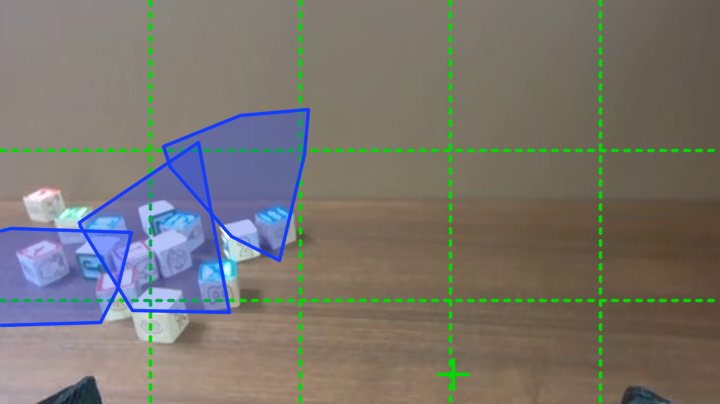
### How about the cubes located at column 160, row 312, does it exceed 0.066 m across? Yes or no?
no

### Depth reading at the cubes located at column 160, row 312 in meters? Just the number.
0.396

